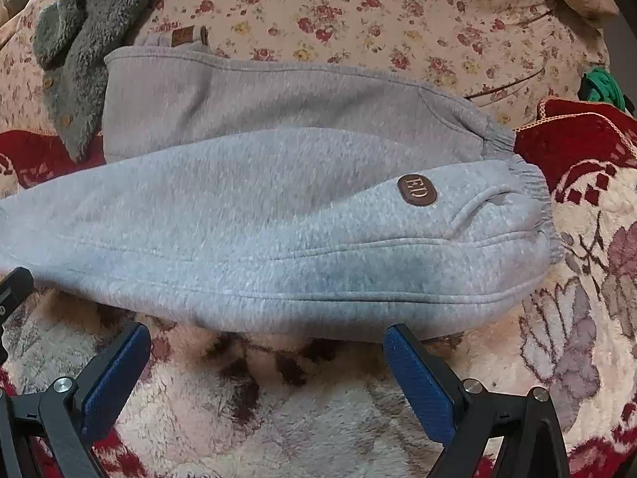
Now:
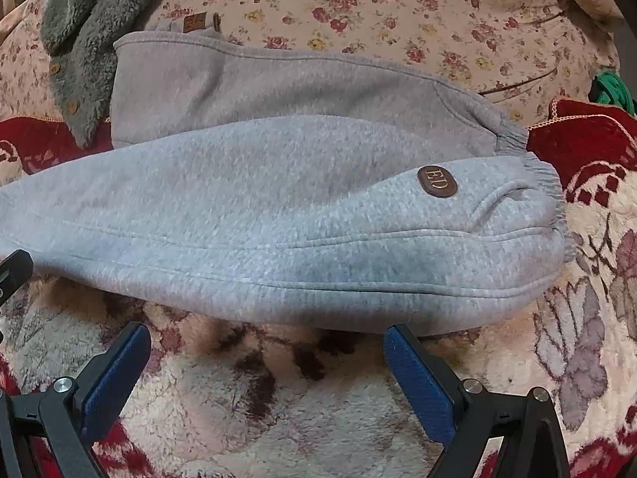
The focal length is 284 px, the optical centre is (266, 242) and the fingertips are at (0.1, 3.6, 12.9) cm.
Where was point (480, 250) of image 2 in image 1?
[460, 257]
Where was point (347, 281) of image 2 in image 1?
[324, 291]
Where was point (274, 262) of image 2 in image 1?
[256, 273]
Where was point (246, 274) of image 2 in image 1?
[228, 286]
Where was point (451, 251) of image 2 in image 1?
[429, 259]
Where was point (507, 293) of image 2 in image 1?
[488, 299]
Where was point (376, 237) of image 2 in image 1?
[354, 247]
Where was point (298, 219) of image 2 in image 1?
[280, 231]
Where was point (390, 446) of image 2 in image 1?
[371, 449]
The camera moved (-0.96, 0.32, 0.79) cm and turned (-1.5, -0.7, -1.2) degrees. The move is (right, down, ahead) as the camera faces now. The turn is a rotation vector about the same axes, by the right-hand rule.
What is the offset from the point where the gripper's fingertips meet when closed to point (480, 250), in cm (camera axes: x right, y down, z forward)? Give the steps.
Same point in image 1: (460, 257)
Lens distortion: too large to triangulate
Depth ≈ 13.9 cm
Right of the camera ≈ 13.3 cm
Down from the camera ≈ 0.5 cm
Offset = (right, down, depth) - fingertips = (13.3, 0.5, 13.9) - (0.1, 3.6, 12.9) = (13.2, -3.1, 1.0) cm
Between the fingers? no
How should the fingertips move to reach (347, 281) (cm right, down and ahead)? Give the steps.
Same point in image 1: (324, 291)
Lens distortion: too large to triangulate
Depth ≈ 14.5 cm
Right of the camera ≈ 4.3 cm
Down from the camera ≈ 2.1 cm
Offset = (right, down, depth) - fingertips = (4.3, 2.1, 14.5) - (0.1, 3.6, 12.9) = (4.2, -1.5, 1.6) cm
Between the fingers? no
